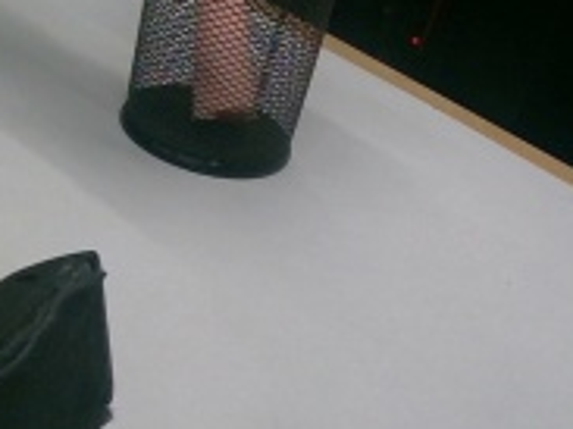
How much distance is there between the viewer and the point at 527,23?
172.0 centimetres

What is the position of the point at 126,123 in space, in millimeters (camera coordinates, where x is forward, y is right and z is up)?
(320, -72, 41)

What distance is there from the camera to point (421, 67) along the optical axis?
1962mm

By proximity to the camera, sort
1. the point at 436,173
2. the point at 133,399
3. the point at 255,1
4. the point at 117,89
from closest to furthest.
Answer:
the point at 133,399
the point at 255,1
the point at 117,89
the point at 436,173

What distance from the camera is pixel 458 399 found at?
22.8 cm

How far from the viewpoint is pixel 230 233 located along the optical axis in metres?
0.275

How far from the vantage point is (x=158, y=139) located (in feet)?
1.004

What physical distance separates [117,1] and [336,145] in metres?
0.199

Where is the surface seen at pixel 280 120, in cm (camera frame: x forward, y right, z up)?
(31.1, -0.2, 4.2)

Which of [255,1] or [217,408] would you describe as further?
[255,1]

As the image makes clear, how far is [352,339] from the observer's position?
0.789ft

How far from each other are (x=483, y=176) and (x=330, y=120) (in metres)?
0.099

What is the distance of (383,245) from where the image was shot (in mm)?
302

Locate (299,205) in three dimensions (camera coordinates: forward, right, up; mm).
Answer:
(310, 6, 4)

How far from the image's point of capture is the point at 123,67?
1.258 ft

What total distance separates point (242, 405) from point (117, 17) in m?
0.319

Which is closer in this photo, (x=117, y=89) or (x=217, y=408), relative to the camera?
(x=217, y=408)

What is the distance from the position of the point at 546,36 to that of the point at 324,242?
161.1 cm

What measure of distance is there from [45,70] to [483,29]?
1648 mm

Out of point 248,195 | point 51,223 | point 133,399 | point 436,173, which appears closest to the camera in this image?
point 133,399

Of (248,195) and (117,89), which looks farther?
(117,89)

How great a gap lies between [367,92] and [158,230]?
9.81 inches

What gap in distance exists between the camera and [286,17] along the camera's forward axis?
0.278m
